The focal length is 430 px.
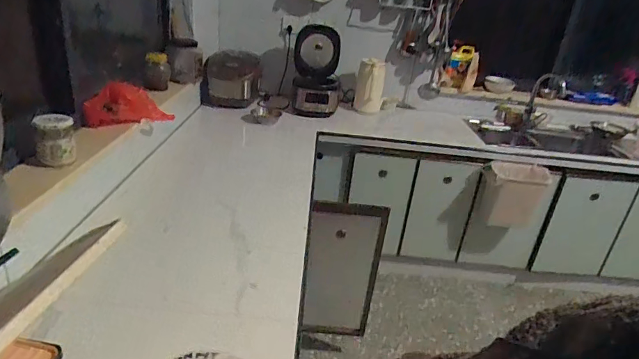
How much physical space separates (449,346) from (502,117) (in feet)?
4.492

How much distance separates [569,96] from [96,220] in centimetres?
252.2

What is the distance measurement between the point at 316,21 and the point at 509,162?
1.353 m

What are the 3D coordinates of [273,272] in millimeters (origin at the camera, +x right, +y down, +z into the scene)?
(-128, 260, 1198)

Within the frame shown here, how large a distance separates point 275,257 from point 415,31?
1.682m

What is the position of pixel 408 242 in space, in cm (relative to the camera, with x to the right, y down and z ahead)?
(48.3, 34.3, 233.1)

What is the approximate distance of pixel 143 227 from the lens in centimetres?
113.7

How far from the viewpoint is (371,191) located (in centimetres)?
220.8

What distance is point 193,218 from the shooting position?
121.0cm

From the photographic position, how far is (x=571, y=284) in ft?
7.833

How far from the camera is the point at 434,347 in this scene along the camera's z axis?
1803 mm

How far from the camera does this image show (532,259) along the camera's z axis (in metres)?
2.355

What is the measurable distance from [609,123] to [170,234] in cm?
246.0

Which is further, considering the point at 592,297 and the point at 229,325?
the point at 592,297

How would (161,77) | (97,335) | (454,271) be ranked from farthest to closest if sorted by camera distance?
(454,271), (161,77), (97,335)

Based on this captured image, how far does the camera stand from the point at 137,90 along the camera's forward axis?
1353 mm

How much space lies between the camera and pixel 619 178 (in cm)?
202.6

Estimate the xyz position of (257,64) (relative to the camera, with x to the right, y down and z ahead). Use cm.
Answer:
(-32.5, -60.1, 223.5)

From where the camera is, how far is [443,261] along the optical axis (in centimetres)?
233.2

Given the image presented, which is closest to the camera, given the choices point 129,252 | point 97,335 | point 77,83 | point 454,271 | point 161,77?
point 97,335

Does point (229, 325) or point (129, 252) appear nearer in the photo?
point (229, 325)

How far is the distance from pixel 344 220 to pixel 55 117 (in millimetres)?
960

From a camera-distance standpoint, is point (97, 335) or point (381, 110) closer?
point (97, 335)
